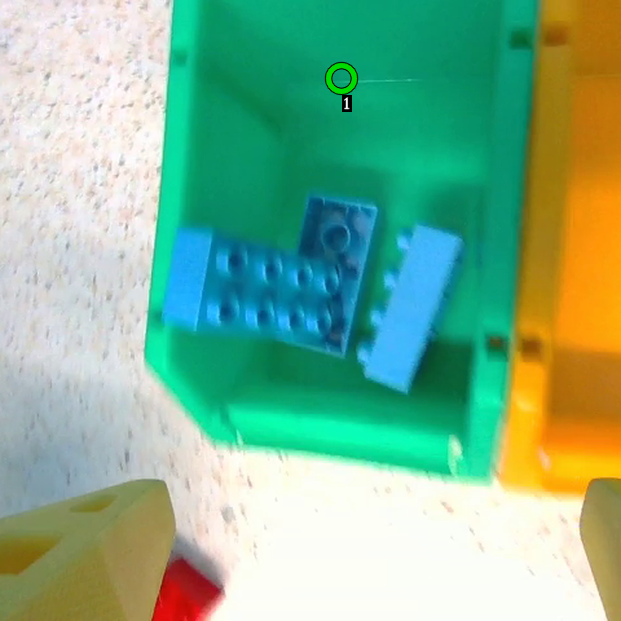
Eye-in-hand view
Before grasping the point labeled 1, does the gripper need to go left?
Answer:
yep
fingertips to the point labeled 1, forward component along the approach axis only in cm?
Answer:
The approach-axis offset between the TCP and the point labeled 1 is 19.0 centimeters.
